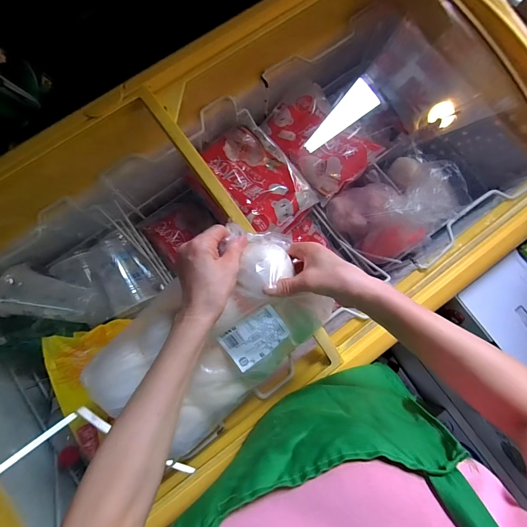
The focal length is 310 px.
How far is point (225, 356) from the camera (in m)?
0.36
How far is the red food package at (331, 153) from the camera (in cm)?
69.6
